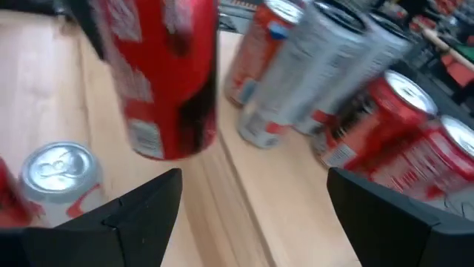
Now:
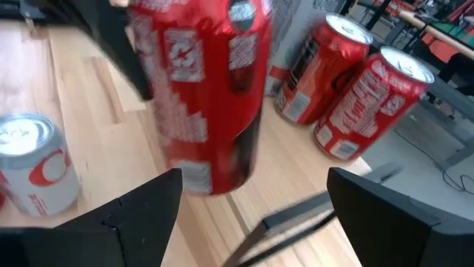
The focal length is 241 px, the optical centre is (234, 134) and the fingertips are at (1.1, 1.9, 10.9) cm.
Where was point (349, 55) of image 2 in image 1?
[407, 119]
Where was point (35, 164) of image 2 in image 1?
[75, 200]
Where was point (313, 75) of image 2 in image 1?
[363, 131]
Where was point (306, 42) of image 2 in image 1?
[360, 96]
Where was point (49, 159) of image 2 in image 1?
[88, 195]
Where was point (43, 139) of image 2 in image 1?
[84, 174]
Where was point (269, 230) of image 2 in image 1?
out of view
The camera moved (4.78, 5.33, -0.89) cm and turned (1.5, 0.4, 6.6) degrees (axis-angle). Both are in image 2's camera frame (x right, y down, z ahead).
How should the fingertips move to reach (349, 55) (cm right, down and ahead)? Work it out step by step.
Same point in image 1: (407, 119)
Lens distortion: small
Without the rotation = (407, 119) rotated by (-1.5, -0.4, -6.6) degrees = (402, 106)
Parallax in x = 402 − 349 = 53 px
Pixels from centre = 402 − 234 = 168 px
Depth = (focal length × move right − pixels from centre × move ahead) ÷ parallax = (241 × 4.78 − 168 × (-0.89)) ÷ 53 = (1151.98 − (-149.52)) ÷ 53 = 1301.5 ÷ 53 = 24.6 cm
Right of the camera = (x − centre x) × depth ÷ focal length = (349 − 234) × 24.6 ÷ 241 = 11.7 cm
Down from the camera = (y − centre y) × depth ÷ focal length = (55 − 134) × 24.6 ÷ 241 = -8.1 cm
From the fingertips = (right, down, depth) − fingertips = (11.7, -8.1, 24.6) − (1.1, 1.9, 10.9) = (10.6, -10.0, 13.7) cm
If I closed now, would that point be between the fingertips? no
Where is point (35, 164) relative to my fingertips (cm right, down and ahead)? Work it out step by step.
Same point in image 1: (75, 200)
Lens distortion: small
Without the rotation = (75, 200) rotated by (-1.5, -0.4, -6.6) degrees = (80, 225)
Parallax in y = 225 − 164 = 61 px
Pixels from centre = 225 − 134 = 91 px
Depth = (focal length × move down − pixels from centre × move ahead) ÷ parallax = (241 × 5.33 − 91 × (-0.89)) ÷ 61 = (1284.53 − (-80.99)) ÷ 61 = 1365.52 ÷ 61 = 22.4 cm
Right of the camera ≈ -18.8 cm
Down from the camera ≈ 2.8 cm
From the fingertips = (right, down, depth) − fingertips = (-18.8, 2.8, 22.4) − (1.1, 1.9, 10.9) = (-19.9, 0.9, 11.5) cm
If I closed now, would that point be between the fingertips? no
